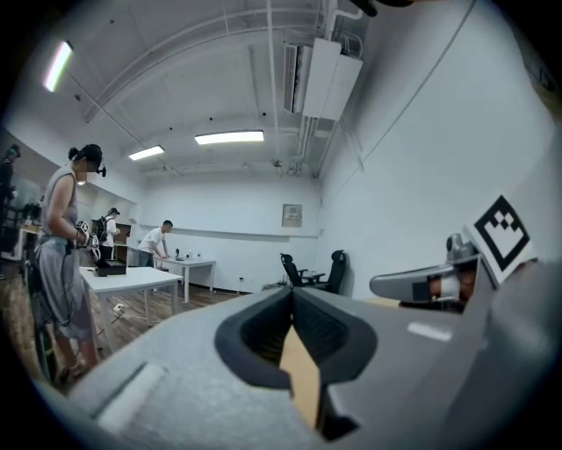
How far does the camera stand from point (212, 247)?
2.900 m

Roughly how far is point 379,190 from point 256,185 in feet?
8.786

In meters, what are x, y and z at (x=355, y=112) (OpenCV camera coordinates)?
(0.934, -1.526, 1.377)

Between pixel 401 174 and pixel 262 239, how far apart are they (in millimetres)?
2716

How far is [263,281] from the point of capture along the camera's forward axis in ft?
9.164

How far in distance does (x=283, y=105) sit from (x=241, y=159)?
1604 millimetres

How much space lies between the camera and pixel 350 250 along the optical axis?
157.6 cm

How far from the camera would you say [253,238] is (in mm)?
2967

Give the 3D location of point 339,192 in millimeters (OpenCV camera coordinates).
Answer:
(850, -506, 2039)

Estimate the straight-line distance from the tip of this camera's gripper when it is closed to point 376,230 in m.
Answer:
1.309

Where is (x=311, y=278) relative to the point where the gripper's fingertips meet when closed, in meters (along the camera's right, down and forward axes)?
(0.363, 0.788, 1.808)

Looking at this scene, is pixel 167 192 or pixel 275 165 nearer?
pixel 275 165

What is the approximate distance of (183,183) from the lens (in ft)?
10.193

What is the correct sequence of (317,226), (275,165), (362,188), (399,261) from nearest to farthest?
(399,261), (362,188), (275,165), (317,226)

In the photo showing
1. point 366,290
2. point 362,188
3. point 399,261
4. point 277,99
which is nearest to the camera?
point 399,261

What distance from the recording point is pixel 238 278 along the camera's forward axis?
278.9 centimetres

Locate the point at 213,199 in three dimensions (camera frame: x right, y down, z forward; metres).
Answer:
(-1.832, -0.605, 3.044)

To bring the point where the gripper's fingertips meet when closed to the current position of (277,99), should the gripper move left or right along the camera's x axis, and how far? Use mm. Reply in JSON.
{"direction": "left", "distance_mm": 148}

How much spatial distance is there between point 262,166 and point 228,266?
249.8cm

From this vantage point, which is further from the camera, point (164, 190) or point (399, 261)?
point (164, 190)

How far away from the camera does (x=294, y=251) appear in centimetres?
287.7

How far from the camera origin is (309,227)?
2973mm

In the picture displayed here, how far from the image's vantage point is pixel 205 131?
2.097 metres

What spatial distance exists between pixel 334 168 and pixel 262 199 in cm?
172.4

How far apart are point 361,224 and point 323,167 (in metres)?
1.878

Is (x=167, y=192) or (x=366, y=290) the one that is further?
(x=167, y=192)

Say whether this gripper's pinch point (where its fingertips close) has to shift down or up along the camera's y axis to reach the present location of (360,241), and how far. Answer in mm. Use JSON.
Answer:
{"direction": "down", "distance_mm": 151}
